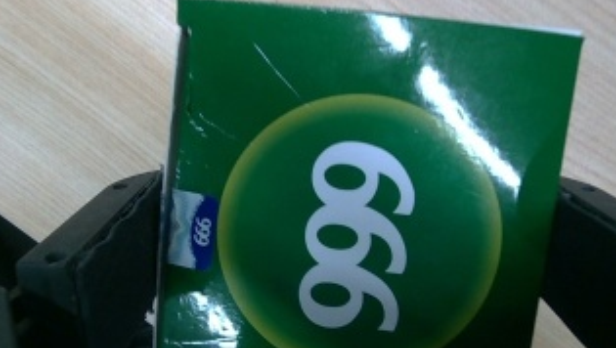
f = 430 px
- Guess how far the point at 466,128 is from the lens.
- 7.6 centimeters or so.
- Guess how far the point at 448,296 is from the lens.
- 8.0 centimeters or so.
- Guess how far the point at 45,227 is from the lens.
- 16.4 centimeters or so.
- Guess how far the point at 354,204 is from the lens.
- 7.8 centimeters or so.
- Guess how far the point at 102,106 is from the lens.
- 15.8 centimeters or so.
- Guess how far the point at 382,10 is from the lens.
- 14.9 centimeters or so.
